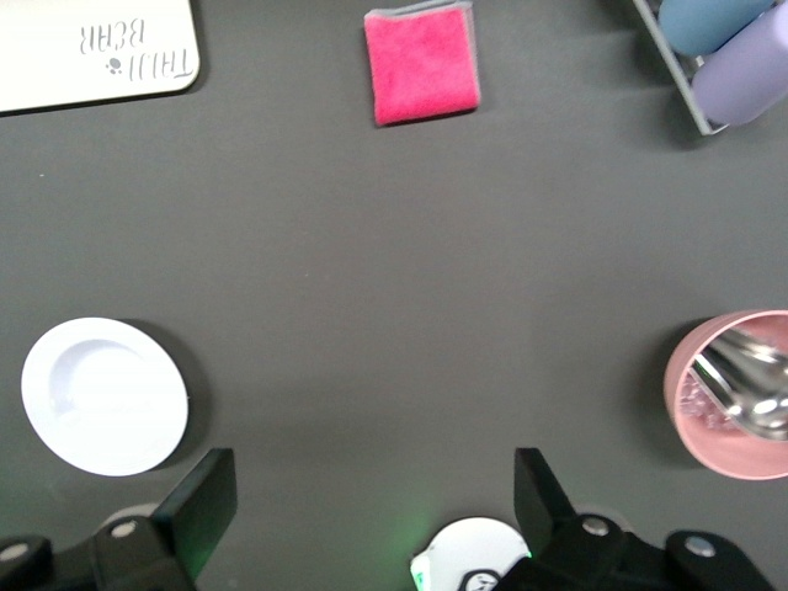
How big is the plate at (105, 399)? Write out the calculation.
True size ≈ 22.2 cm
Edge pixels: (43, 335), (166, 458)
Apparent size = √((166 - 43)² + (458 - 335)²) = 174 px
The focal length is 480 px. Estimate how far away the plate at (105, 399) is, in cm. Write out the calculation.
Distance from the camera = focal length · true size / apparent size = 480 · 22.2 / 174 = 61.2 cm
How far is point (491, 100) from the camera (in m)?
0.552
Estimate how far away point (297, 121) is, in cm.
56.8
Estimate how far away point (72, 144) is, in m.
0.589
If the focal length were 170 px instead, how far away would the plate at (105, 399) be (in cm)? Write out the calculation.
Distance from the camera = focal length · true size / apparent size = 170 · 22.2 / 174 = 21.7 cm
